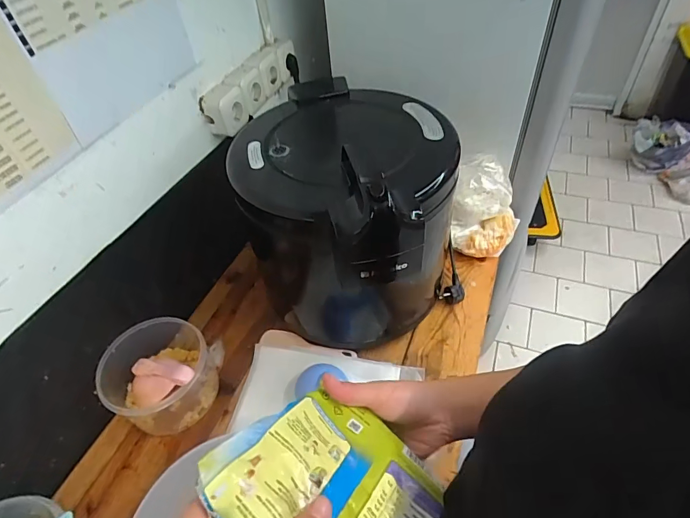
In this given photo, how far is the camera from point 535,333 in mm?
1587

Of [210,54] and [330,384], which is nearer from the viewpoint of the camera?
[330,384]

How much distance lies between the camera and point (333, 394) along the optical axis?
332mm

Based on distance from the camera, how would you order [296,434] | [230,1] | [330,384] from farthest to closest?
[230,1], [330,384], [296,434]

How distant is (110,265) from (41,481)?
13.99 inches

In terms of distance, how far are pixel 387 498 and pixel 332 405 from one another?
7.5 centimetres

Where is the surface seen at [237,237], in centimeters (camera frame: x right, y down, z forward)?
(-23.4, -4.7, 90.4)

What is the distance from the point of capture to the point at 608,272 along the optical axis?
174.9cm

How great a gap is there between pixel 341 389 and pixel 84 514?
0.58 m

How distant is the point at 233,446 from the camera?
0.25 meters

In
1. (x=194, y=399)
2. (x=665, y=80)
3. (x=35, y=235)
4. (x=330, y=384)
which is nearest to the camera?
(x=330, y=384)

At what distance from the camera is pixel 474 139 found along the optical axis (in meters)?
1.21

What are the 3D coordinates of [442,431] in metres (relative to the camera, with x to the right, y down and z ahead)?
(0.082, 0.146, 0.353)

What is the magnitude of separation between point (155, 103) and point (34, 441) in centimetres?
57.8

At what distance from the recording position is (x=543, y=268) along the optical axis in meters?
1.74

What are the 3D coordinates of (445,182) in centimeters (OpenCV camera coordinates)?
(14.4, -10.9, 59.4)

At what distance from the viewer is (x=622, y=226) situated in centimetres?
183.9

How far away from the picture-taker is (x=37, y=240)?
0.57 m

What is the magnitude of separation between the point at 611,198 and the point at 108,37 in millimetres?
2054

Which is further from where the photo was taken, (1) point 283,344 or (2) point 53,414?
(1) point 283,344

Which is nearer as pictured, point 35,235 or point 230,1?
point 35,235

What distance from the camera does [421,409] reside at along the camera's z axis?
1.151ft

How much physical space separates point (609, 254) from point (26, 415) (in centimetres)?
201.5
